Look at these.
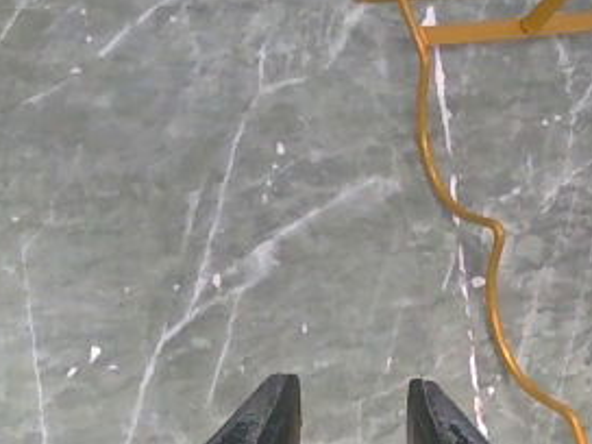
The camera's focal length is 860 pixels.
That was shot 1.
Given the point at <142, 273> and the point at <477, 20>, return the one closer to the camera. The point at <142, 273> is closer.
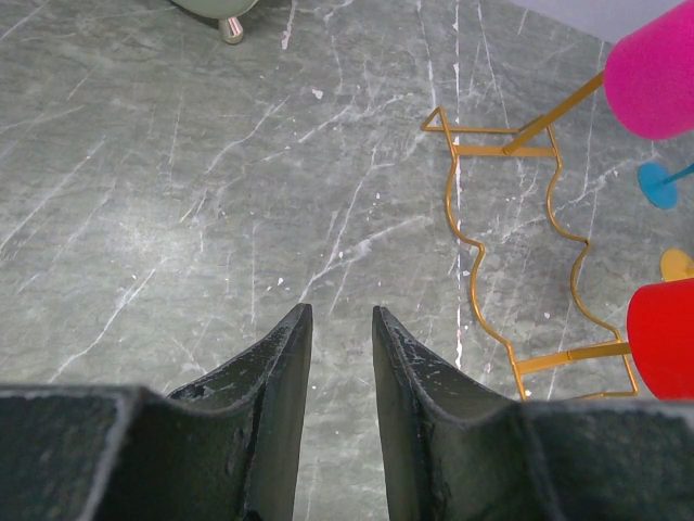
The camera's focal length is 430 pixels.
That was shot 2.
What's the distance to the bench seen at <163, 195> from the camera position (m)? About 0.386 m.
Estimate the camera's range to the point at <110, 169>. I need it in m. Close to 0.377 m.
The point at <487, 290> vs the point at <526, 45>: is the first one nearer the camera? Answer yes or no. Yes.
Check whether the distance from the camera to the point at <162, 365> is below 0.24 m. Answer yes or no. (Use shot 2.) No.
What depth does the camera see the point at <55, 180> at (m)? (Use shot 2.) I'd estimate 0.360 m.
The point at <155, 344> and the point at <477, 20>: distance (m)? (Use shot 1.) My estimate is 0.287 m.
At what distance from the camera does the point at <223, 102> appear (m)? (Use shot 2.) Estimated at 0.432 m.
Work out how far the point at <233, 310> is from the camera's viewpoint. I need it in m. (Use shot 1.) Approximately 0.412 m.
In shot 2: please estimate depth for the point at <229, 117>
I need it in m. Looks like 0.429 m.
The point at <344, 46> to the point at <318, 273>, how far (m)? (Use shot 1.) About 0.139 m.
